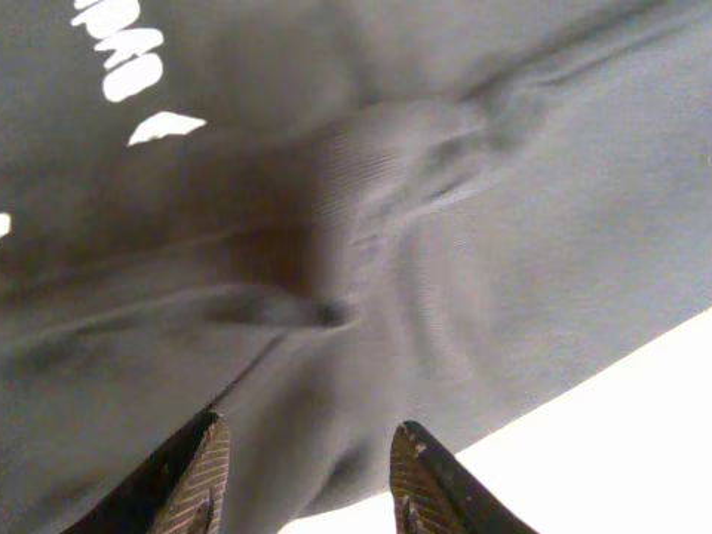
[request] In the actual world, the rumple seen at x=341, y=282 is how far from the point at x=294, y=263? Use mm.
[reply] 17 mm
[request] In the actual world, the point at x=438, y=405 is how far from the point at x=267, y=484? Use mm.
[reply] 69 mm
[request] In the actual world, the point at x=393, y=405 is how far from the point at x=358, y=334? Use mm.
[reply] 32 mm
